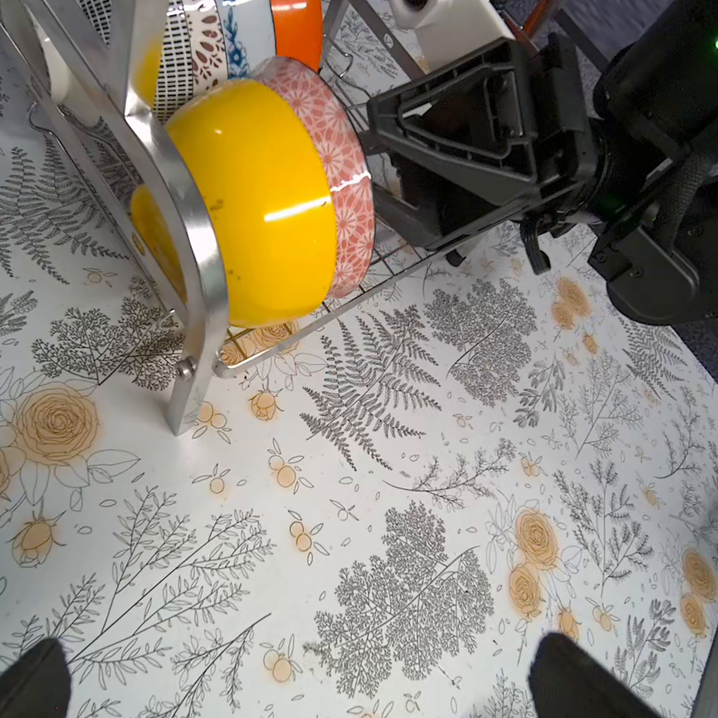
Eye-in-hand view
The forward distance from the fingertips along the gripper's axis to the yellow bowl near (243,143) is 15.4 cm.
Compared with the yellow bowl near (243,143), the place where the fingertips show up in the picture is lower.
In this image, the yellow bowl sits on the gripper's left.
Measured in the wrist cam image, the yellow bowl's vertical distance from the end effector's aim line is 8.3 cm up.
